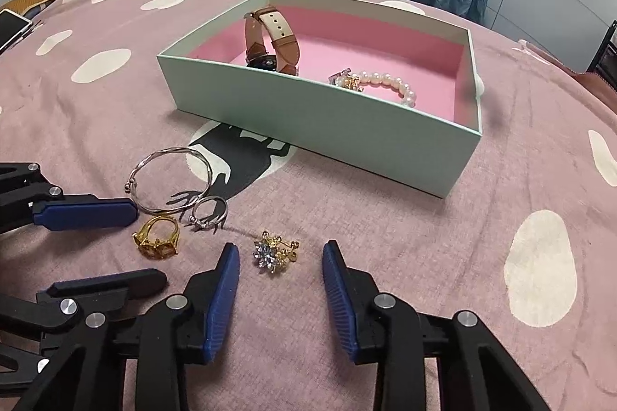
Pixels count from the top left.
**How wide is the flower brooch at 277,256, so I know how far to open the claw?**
Best guess: 1.9 centimetres.

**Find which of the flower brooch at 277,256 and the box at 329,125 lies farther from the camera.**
It would be the box.

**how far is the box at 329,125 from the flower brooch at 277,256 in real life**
They're about 7.1 centimetres apart.

